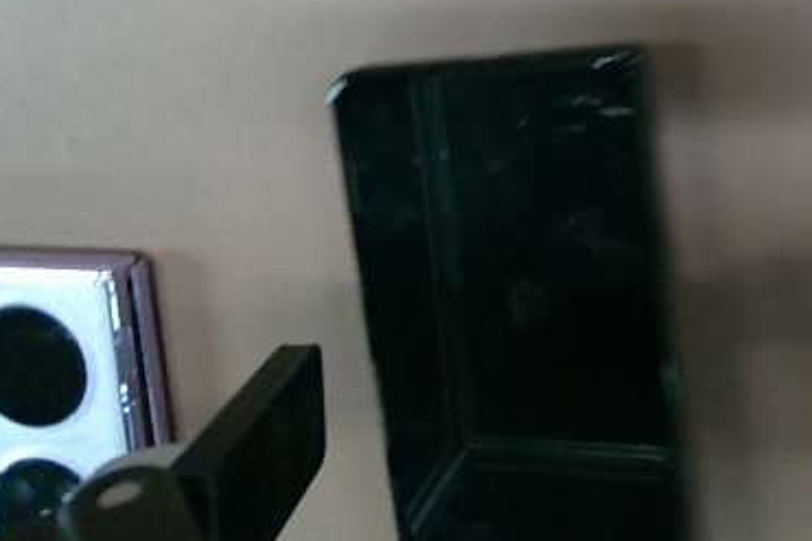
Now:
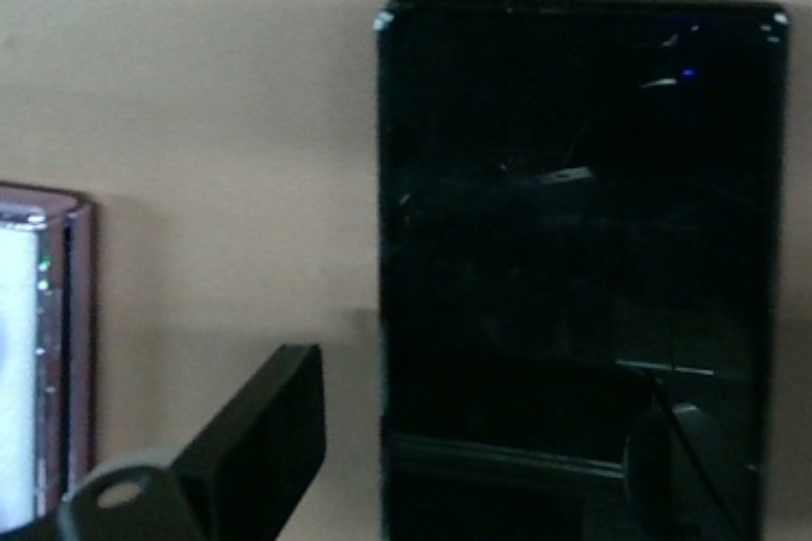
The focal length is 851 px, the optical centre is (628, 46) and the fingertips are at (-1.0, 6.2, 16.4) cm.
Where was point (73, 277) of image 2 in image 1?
[139, 316]
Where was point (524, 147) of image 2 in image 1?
[452, 180]
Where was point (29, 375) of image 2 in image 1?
[116, 393]
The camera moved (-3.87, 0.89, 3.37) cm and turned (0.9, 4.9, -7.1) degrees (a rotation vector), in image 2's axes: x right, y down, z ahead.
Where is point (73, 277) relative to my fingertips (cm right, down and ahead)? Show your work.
In image 1: (139, 316)
Lens distortion: small
Without the rotation = (139, 316) rotated by (-0.9, -4.9, 7.1) degrees = (1, 276)
Disparity in x = 1 - 73 = -72 px
Pixels from centre = 1 - 628 = -627 px
Depth = (focal length · move right - pixels from centre · move ahead) / disparity = (851 · (-3.87) - (-627) · 3.37) / (-72) = (-3293.37 - (-2112.99)) / (-72) = -1180.38 / (-72) = 16.4 cm
Right of the camera = (x - centre x) · depth / focal length = (73 - 628) · 16.4 / 851 = -10.7 cm
Down from the camera = (y - centre y) · depth / focal length = (277 - 46) · 16.4 / 851 = 4.5 cm
Offset = (right, down, depth) - fingertips = (-10.7, 4.5, 16.4) - (-1.0, 6.2, 16.4) = (-9.7, -1.7, 0.0) cm
If I closed now, would that point be between the fingertips? no
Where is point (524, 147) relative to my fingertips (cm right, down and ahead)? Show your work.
In image 1: (452, 180)
Lens distortion: small
Without the rotation = (452, 180) rotated by (-0.9, -4.9, 7.1) degrees = (358, 169)
Disparity in x = 358 - 524 = -166 px
Pixels from centre = 358 - 628 = -270 px
Depth = (focal length · move right - pixels from centre · move ahead) / disparity = (851 · (-3.87) - (-270) · 3.37) / (-166) = (-3293.37 - (-909.9)) / (-166) = -2383.47 / (-166) = 14.4 cm
Right of the camera = (x - centre x) · depth / focal length = (524 - 628) · 14.4 / 851 = -1.8 cm
Down from the camera = (y - centre y) · depth / focal length = (147 - 46) · 14.4 / 851 = 1.7 cm
Offset = (right, down, depth) - fingertips = (-1.8, 1.7, 14.4) - (-1.0, 6.2, 16.4) = (-0.8, -4.5, -2.0) cm
If I closed now, would that point be between the fingertips? no
